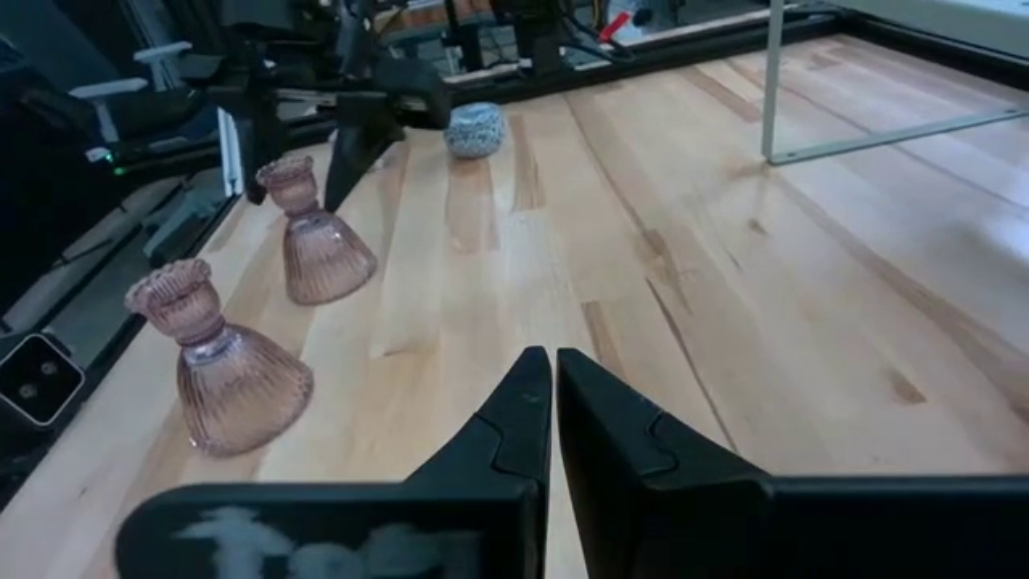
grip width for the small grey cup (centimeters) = 6
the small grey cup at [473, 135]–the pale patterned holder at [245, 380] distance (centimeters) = 32
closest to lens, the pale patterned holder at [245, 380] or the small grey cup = pale patterned holder
